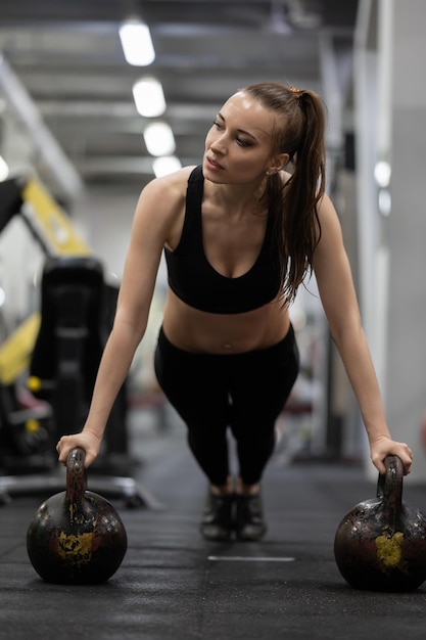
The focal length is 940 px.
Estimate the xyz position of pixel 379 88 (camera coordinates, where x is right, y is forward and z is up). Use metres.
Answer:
(1.06, 6.02, 1.48)

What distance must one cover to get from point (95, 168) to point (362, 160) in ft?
30.8

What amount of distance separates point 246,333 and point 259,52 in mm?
8340

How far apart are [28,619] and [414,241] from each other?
4.05 meters

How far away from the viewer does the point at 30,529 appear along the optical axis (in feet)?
6.00

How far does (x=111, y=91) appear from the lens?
11.8 metres

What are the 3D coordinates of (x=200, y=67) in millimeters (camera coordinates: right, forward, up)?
(-136, 10461, 2795)

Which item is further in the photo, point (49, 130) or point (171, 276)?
point (49, 130)

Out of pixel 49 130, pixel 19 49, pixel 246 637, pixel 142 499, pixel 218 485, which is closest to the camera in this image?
pixel 246 637

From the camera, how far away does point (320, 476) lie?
5.89 metres

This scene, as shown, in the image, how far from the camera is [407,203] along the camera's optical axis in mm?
5180

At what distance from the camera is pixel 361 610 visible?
1.63 meters

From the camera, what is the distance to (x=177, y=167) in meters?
15.3

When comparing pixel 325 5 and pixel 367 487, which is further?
pixel 325 5

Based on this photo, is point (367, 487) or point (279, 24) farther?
point (279, 24)

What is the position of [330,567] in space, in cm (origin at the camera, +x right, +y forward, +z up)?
(27, 217, -57)

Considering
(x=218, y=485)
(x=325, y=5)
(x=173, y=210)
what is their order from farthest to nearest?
(x=325, y=5)
(x=218, y=485)
(x=173, y=210)

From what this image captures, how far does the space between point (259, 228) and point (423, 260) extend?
3.20 meters

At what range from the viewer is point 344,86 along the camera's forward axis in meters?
8.32

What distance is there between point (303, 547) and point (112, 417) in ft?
8.75

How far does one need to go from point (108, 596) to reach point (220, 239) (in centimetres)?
83

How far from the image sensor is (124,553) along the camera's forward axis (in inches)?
74.0

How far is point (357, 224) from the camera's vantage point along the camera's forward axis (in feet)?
21.5
